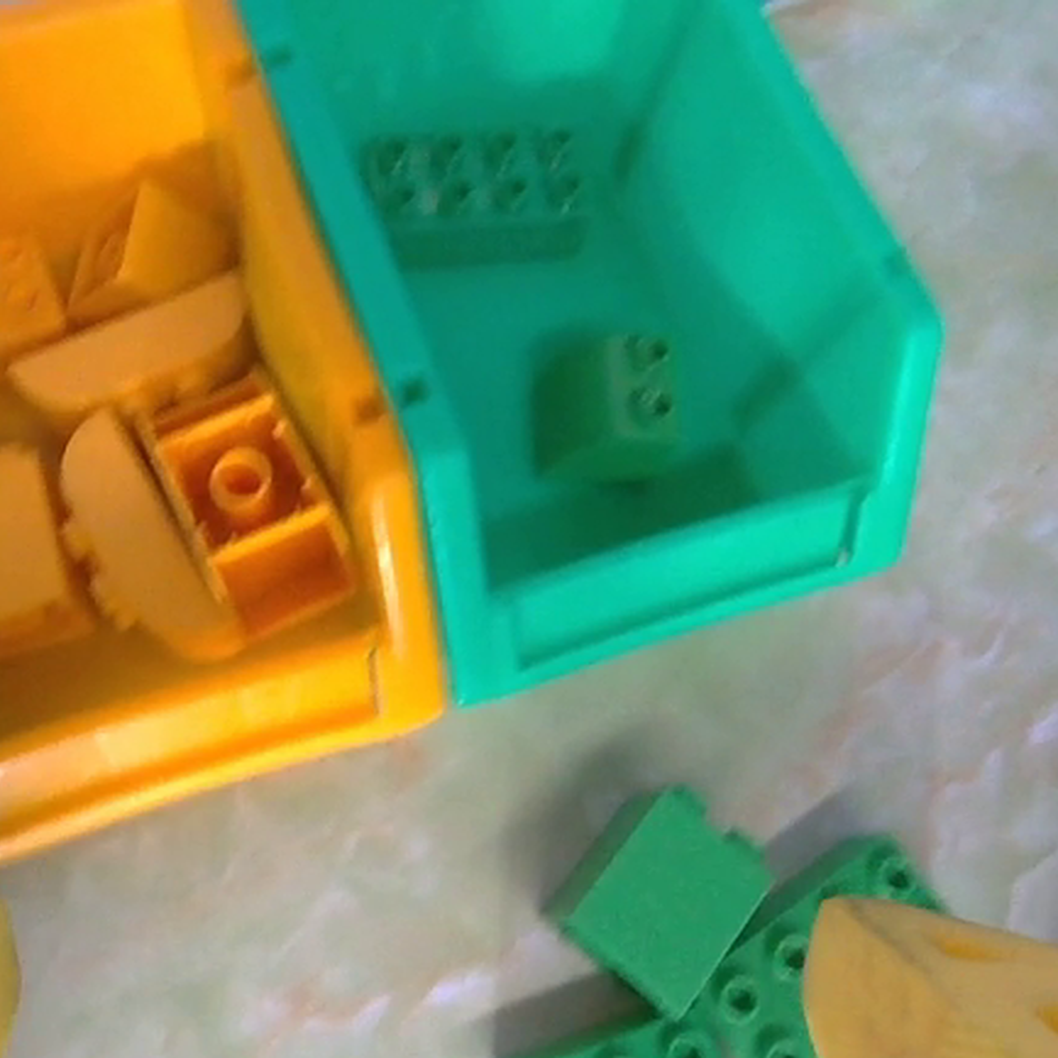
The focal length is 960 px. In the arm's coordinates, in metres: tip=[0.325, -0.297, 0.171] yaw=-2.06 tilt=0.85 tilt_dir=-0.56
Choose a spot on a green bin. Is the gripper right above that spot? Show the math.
Green bin: pixel (692, 575)
Going straight down, the gripper lands at: (367, 906)
Error right in the image: about 0.073 m
Error up in the image: about 0.074 m
Image right, in the arm's axes = (cos(yaw), sin(yaw)) = (cos(-2.06), sin(-2.06)) = (-0.470, -0.883)
Image up, in the arm's axes = (-sin(yaw), cos(yaw)) = (0.883, -0.470)
Move = error right * image right + error up * image up = 0.073 * (-0.470, -0.883) + 0.074 * (0.883, -0.470) = (0.031, -0.099) m
Goal = tip + move = (0.325, -0.297) + (0.031, -0.099) = (0.356, -0.396) m
Distance to move = sqrt(0.031^2 + (-0.099)^2) = 0.104 m
Lined up (within 0.02 m)? 0.104 >= 0.02, so no
